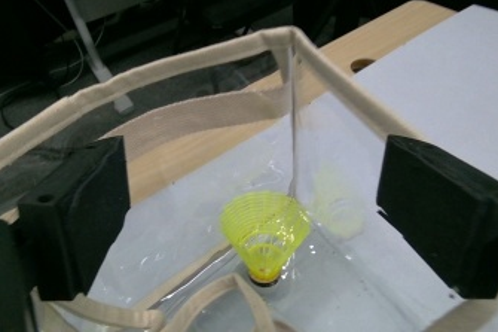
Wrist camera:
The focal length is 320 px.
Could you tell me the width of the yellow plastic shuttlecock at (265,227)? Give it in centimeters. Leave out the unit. 5.9
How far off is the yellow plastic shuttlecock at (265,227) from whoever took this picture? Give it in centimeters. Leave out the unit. 24.6
